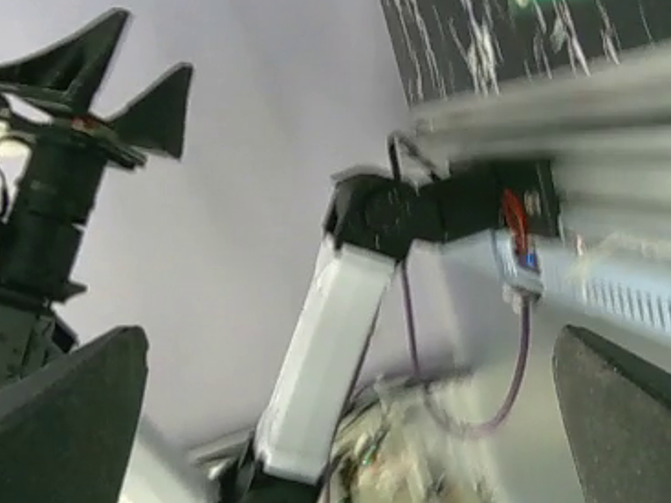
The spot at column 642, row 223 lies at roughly 0.425 m from the camera.
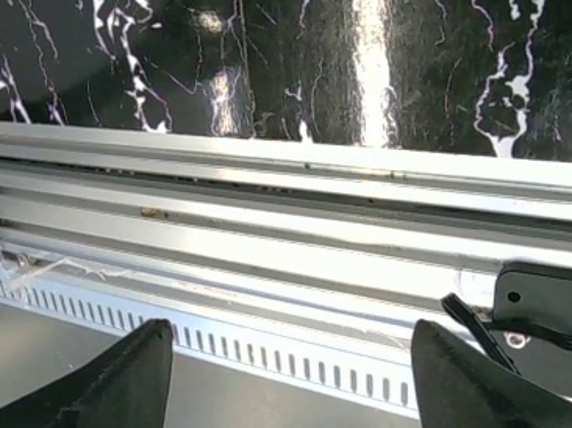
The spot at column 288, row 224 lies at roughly 0.365 m from the camera.
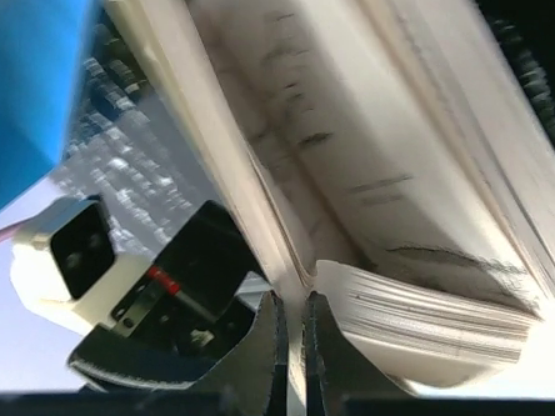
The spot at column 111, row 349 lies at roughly 0.216 m from the camera.
